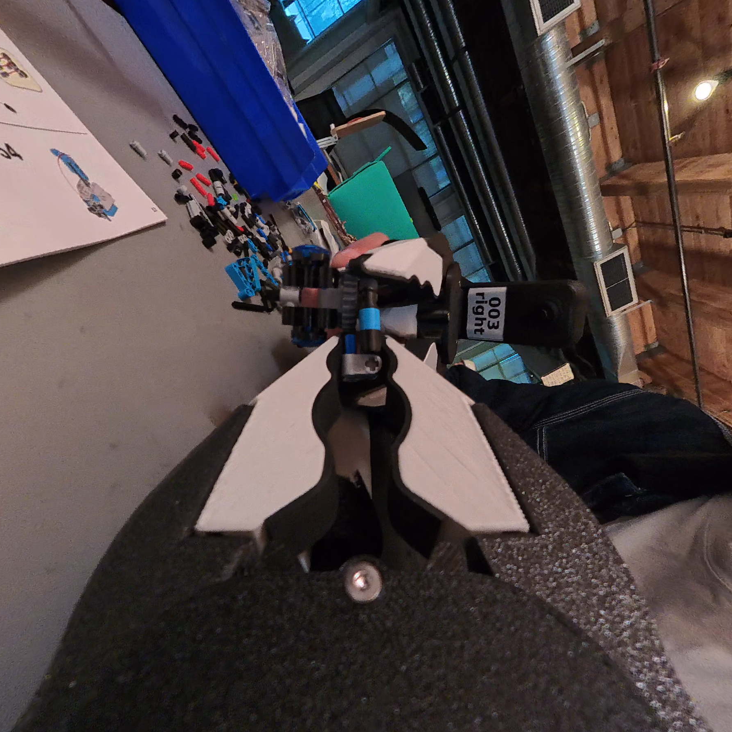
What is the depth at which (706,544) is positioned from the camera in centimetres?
29.9

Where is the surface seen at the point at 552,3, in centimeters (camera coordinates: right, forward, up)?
(139.1, 249.4, 270.6)

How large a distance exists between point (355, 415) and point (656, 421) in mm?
344

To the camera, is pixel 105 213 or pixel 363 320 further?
pixel 105 213

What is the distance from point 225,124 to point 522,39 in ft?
12.328

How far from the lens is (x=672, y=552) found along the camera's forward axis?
0.312 metres

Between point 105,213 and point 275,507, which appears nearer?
point 275,507

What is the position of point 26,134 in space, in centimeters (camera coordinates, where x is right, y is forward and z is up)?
(-16.3, 16.0, 11.1)

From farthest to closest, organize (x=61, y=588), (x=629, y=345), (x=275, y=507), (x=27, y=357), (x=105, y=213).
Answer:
(x=629, y=345) > (x=105, y=213) > (x=27, y=357) > (x=61, y=588) > (x=275, y=507)

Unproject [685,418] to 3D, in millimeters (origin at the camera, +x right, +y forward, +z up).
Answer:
(360, 370, -60)

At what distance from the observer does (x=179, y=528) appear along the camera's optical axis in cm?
6.3

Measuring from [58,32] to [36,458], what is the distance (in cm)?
30.6

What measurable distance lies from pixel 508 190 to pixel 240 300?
17.341 feet

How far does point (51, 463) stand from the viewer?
0.356 feet

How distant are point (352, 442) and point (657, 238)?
4.675 metres

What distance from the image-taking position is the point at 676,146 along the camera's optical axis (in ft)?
9.561

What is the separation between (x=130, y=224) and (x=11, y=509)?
16.5 centimetres

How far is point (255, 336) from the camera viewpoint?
0.272 meters

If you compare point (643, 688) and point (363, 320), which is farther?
point (363, 320)

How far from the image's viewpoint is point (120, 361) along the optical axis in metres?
0.150

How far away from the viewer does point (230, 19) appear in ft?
1.115

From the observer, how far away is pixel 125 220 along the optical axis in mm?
194

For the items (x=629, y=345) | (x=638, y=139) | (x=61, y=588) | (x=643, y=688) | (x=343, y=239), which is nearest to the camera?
(x=643, y=688)
